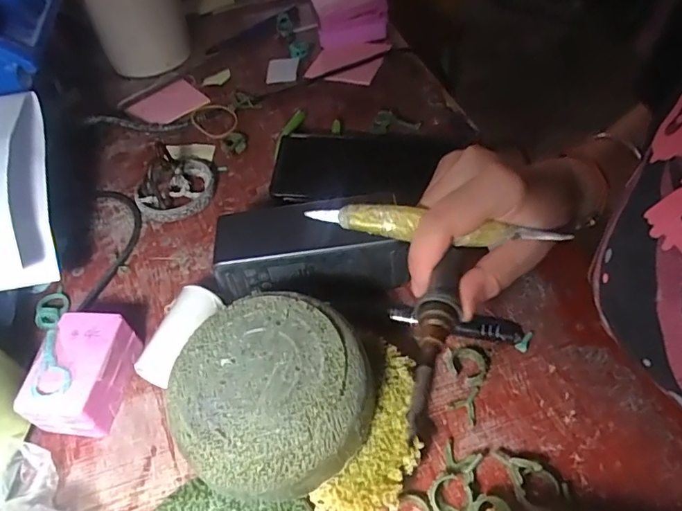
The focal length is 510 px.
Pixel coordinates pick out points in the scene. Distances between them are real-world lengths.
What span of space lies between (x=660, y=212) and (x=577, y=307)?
0.125 m

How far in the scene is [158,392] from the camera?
13.15 inches

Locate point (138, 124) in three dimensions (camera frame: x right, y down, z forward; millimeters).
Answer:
(-201, -130, 502)

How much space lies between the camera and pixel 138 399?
33.3cm

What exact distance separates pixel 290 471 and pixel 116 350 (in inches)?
6.10

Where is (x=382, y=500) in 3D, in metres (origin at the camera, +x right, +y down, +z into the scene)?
(0.021, 0.123, 0.253)

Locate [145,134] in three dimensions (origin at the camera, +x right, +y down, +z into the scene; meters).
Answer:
(-0.196, -0.121, 0.507)

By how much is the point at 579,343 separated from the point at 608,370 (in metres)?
0.023

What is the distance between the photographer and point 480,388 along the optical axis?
0.314m

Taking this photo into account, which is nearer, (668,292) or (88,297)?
(668,292)

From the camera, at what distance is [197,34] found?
2.106 ft

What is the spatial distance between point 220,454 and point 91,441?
5.14 inches

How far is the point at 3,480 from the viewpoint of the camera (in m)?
0.294

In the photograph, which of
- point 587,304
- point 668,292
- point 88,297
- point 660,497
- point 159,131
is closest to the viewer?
point 668,292

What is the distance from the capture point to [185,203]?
44.7 centimetres

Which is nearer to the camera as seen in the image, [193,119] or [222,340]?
[222,340]

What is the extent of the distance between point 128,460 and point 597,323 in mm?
311

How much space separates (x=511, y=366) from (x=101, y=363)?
0.256 meters

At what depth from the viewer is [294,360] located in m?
0.259

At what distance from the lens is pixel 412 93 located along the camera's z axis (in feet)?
1.720

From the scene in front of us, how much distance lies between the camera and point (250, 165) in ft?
1.563

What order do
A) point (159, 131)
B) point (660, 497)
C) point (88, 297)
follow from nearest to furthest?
point (660, 497), point (88, 297), point (159, 131)

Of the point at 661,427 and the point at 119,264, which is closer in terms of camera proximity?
the point at 661,427
